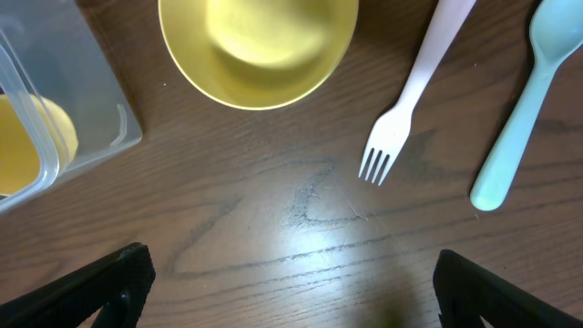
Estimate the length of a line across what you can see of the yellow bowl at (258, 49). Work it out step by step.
Physical size ≈ 10.5 cm
Edges: (171, 55), (342, 55)
Size in the image = 342 - 171 = 171 px
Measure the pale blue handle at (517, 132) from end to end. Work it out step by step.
Physical size ≈ 10.2 cm
Edges: (481, 209), (548, 67)
Size in the image = sqrt((548 - 481)^2 + (209 - 67)^2) = 157 px
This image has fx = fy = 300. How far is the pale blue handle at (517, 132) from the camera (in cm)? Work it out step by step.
Distance = focal length * physical size / size in the image = 300 * 10.2 / 157 = 19.5 cm
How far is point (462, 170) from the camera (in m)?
0.218
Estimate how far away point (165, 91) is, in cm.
23.7
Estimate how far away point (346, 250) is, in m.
0.247
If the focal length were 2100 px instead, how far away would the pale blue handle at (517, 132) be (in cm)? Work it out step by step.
Distance = focal length * physical size / size in the image = 2100 * 10.2 / 157 = 136.4 cm
